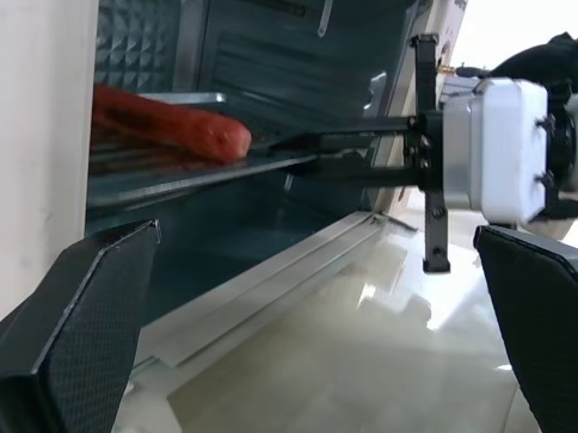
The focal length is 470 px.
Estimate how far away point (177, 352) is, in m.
0.181
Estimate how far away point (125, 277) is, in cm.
8.3
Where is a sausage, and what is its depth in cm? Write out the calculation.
Pixel: (210, 135)
Opposite edges: (164, 144), (175, 105)
Size in pixels = sqrt((175 - 164)^2 + (144 - 105)^2) = 41 px
Actual size: about 2.3 cm
Distance from the camera = focal length * actual size / size in pixels = 470 * 2.3 / 41 = 26.4 cm
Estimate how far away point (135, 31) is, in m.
0.402
